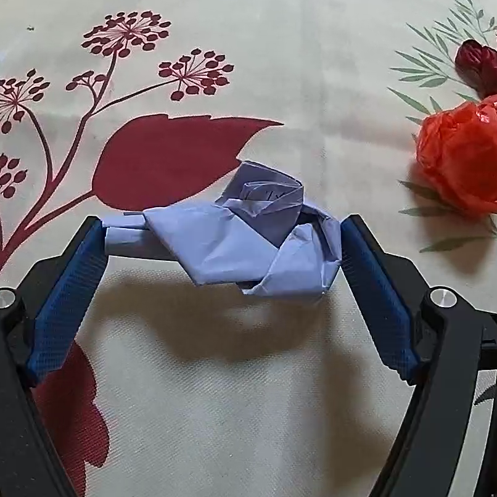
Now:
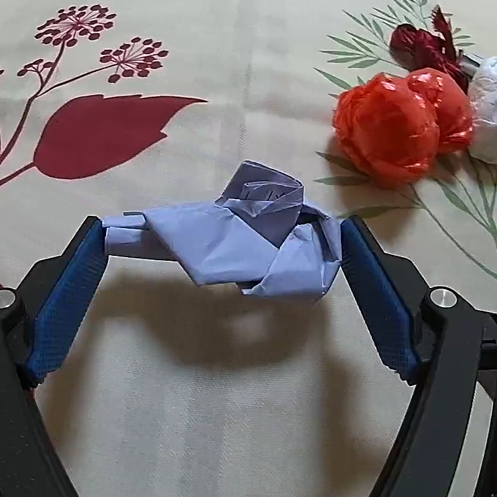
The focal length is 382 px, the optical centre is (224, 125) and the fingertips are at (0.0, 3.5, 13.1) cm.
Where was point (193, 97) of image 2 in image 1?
[268, 119]
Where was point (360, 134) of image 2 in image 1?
[450, 166]
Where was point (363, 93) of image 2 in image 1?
[452, 122]
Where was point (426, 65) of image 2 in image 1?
out of view
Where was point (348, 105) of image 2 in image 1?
[436, 134]
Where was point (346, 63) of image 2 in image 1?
[416, 81]
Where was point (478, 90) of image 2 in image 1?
out of view
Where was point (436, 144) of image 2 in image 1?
out of view
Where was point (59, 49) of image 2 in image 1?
[111, 60]
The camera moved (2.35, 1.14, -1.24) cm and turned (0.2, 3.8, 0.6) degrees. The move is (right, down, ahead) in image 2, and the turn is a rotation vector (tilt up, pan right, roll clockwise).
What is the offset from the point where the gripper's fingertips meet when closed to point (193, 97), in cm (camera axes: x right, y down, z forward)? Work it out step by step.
In image 1: (268, 119)
Lens distortion: small
Corrected for the turn = (268, 119) rotated by (-0.2, -3.8, -0.6) degrees = (242, 120)
Shift in x = 242 - 193 = 49 px
Pixels from centre = 242 - 224 = 18 px
Depth = (focal length · move right - pixels from centre · move ahead) / shift = (382 · 2.35 - 18 · (-1.24)) / 49 = (897.7 - (-22.32)) / 49 = 920.02 / 49 = 18.8 cm
Right of the camera = (x - centre x) · depth / focal length = (193 - 224) · 18.8 / 382 = -1.5 cm
Down from the camera = (y - centre y) · depth / focal length = (97 - 125) · 18.8 / 382 = -1.4 cm
Offset = (right, down, depth) - fingertips = (-1.5, -1.4, 18.8) - (0.0, 3.5, 13.1) = (-1.5, -4.9, 5.7) cm
Between the fingers? no
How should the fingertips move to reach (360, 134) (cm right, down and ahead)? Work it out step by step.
In image 1: (450, 166)
Lens distortion: too large to triangulate
Depth by eye ≈ 14.5 cm
Right of the camera ≈ 5.4 cm
Down from the camera ≈ 0.3 cm
Offset = (right, down, depth) - fingertips = (5.4, 0.3, 14.5) - (0.0, 3.5, 13.1) = (5.4, -3.2, 1.4) cm
Between the fingers? no
